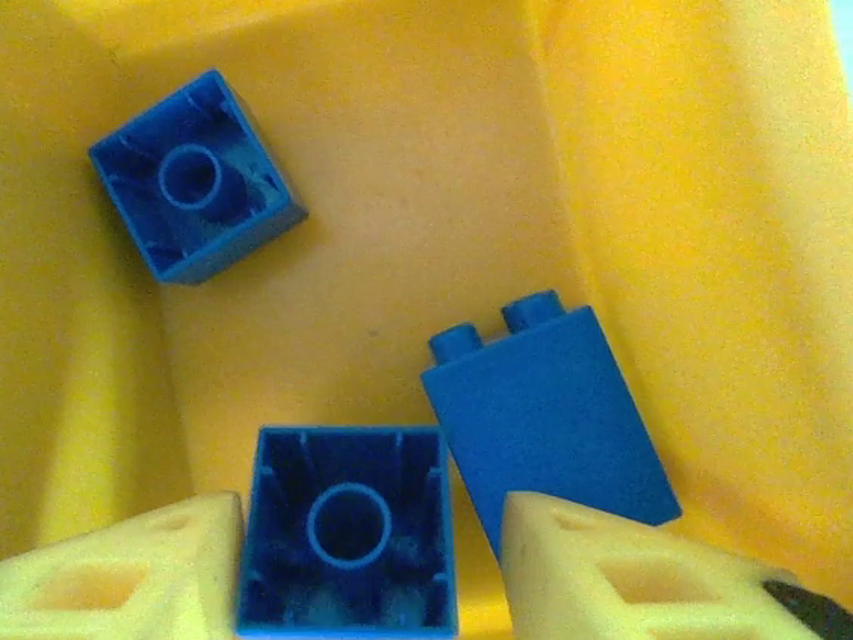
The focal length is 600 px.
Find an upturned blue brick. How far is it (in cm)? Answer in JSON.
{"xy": [347, 533], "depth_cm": 9.7}
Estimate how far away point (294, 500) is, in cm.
10.1
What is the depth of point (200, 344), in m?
0.140
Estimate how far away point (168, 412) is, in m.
0.136
